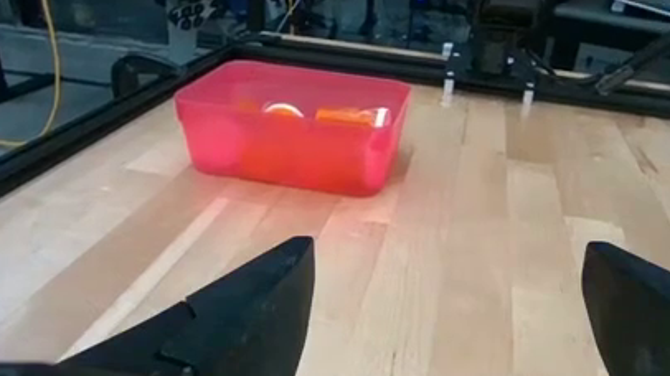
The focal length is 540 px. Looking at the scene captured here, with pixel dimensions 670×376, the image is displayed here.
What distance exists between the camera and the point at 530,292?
344 millimetres

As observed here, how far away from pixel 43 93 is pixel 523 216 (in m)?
2.927

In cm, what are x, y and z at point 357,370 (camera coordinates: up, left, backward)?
(-9.7, -1.3, -28.8)

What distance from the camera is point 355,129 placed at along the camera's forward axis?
407 millimetres

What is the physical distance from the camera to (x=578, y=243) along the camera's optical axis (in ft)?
1.298

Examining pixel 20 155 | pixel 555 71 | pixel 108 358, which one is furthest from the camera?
pixel 555 71

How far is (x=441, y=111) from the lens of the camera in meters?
0.630

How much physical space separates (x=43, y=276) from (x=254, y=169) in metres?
0.168

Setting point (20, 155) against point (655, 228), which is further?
point (20, 155)

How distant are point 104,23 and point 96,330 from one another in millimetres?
3473

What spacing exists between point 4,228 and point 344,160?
24.1 centimetres

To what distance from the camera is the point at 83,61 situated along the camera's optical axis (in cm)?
319.5

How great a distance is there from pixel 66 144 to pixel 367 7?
115.80 inches

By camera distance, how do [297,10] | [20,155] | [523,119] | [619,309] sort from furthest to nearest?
[297,10]
[523,119]
[20,155]
[619,309]

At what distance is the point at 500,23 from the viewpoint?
0.654 metres

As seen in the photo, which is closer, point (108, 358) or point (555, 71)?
point (108, 358)

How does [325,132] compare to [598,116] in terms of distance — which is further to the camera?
[598,116]

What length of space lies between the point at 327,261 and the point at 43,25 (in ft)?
12.198

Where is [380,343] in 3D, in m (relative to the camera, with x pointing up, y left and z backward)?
(-0.088, -0.027, -0.305)

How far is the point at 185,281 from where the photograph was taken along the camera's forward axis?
0.349 meters

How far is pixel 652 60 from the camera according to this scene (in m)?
0.663

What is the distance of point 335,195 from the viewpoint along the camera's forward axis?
0.447 metres

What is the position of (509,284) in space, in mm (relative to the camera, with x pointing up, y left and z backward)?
(-66, -118, -352)
